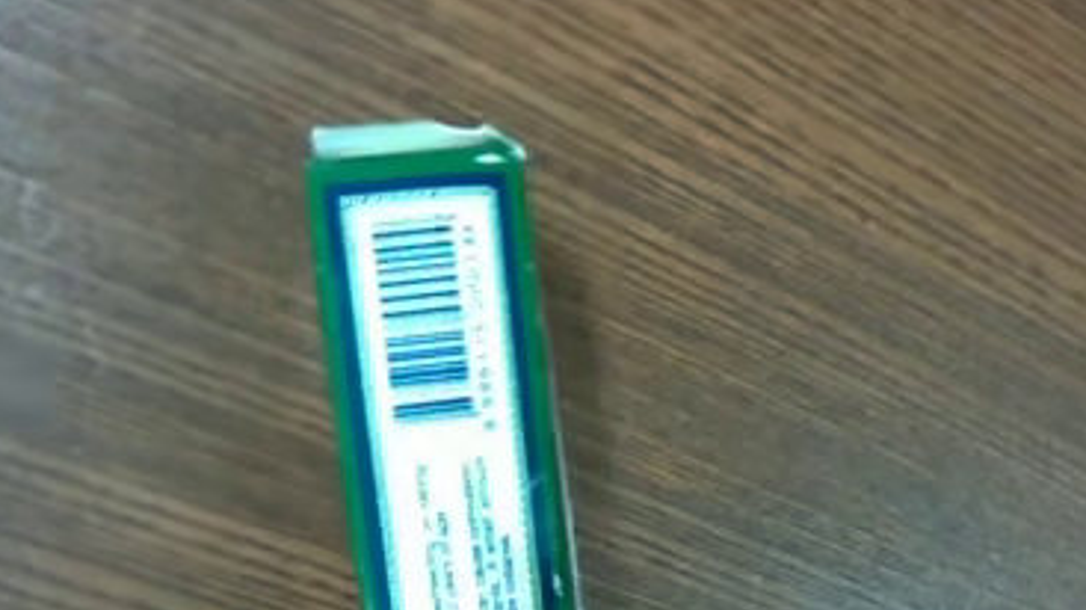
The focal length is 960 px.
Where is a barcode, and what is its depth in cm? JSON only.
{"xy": [418, 259], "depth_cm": 10.9}
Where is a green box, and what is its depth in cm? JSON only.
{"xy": [418, 185], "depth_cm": 10.9}
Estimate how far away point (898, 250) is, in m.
0.164
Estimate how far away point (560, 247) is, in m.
0.148
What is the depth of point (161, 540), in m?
0.133
